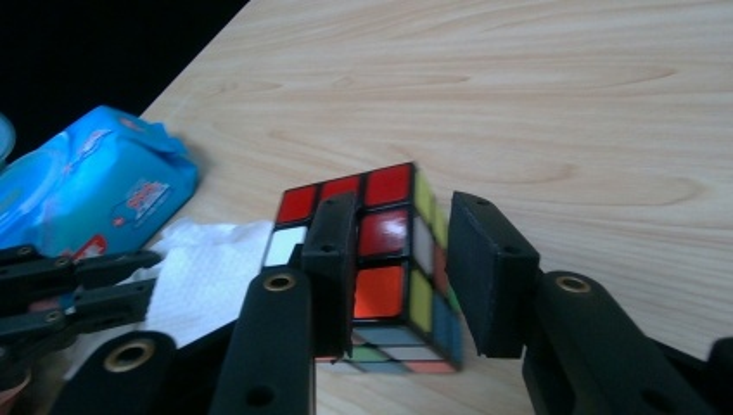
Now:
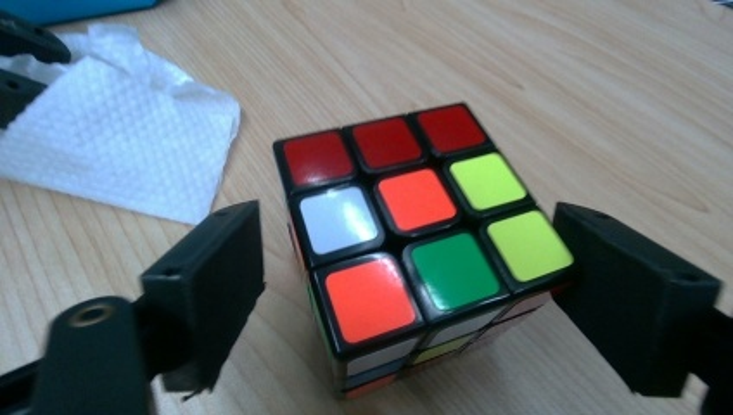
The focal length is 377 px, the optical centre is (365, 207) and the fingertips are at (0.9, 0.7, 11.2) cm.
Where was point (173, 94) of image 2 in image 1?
[230, 241]
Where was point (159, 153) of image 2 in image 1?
[237, 282]
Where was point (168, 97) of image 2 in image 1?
[227, 245]
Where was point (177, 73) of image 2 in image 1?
[225, 228]
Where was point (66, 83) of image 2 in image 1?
[165, 272]
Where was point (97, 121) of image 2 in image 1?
[192, 284]
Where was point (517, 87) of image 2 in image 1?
[463, 80]
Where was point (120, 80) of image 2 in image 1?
[193, 251]
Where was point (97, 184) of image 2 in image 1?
[209, 324]
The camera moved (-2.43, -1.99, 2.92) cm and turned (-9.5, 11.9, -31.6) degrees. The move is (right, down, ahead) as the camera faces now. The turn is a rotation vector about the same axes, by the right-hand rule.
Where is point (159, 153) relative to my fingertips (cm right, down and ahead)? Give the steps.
Match in image 1: (237, 282)
Lens distortion: small
Corrected for the turn = (237, 282) rotated by (9.5, -11.9, 31.6) degrees = (140, 118)
Shift in y = 118 − 153 = -35 px
Pixels from centre = 118 − 207 = -89 px
Depth = (focal length × move down − pixels from centre × move ahead) ÷ shift = (377 × (-1.99) − (-89) × 2.92) ÷ (-35) = (-750.23 − (-259.88)) ÷ (-35) = -490.35 ÷ (-35) = 14.0 cm
Right of the camera = (x − centre x) × depth ÷ focal length = (159 − 365) × 14.0 ÷ 377 = -7.6 cm
Down from the camera = (y − centre y) × depth ÷ focal length = (153 − 207) × 14.0 ÷ 377 = -2.0 cm
Offset = (right, down, depth) − fingertips = (-7.6, -2.0, 14.0) − (0.9, 0.7, 11.2) = (-8.5, -2.7, 2.8) cm
If I closed now, would that point be between the fingertips? no
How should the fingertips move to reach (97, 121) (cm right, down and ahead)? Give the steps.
Match in image 1: (192, 284)
Lens distortion: small
Corrected for the turn = (192, 284) rotated by (9.5, -11.9, 31.6) degrees = (89, 91)
Shift in y = 91 − 121 = -30 px
Pixels from centre = 91 − 207 = -116 px
Depth = (focal length × move down − pixels from centre × move ahead) ÷ shift = (377 × (-1.99) − (-116) × 2.92) ÷ (-30) = (-750.23 − (-338.72)) ÷ (-30) = -411.51 ÷ (-30) = 13.7 cm
Right of the camera ≈ -9.9 cm
Down from the camera ≈ -3.1 cm
Offset = (right, down, depth) − fingertips = (-9.9, -3.1, 13.7) − (0.9, 0.7, 11.2) = (-10.8, -3.8, 2.5) cm
If I closed now, would that point be between the fingertips? no
